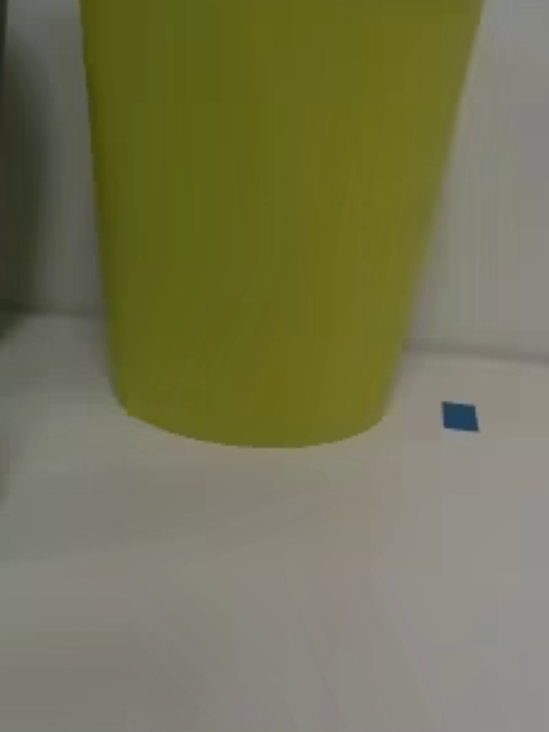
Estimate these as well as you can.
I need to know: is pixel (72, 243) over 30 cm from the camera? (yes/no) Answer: Yes
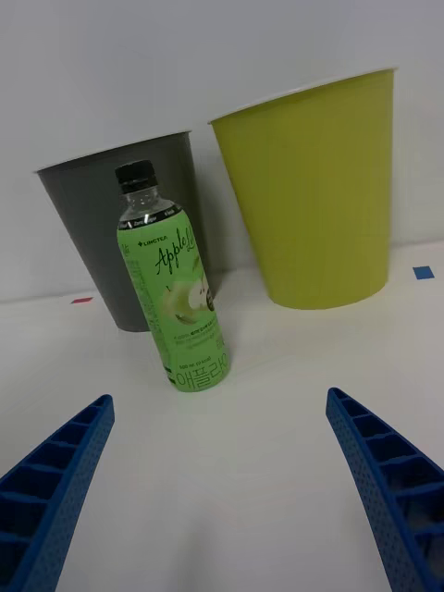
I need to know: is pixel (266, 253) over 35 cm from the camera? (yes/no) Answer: Yes
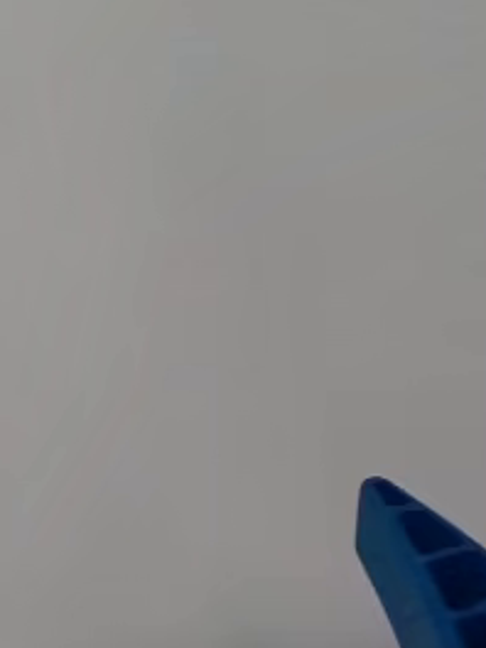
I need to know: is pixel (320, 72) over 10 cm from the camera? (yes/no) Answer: Yes
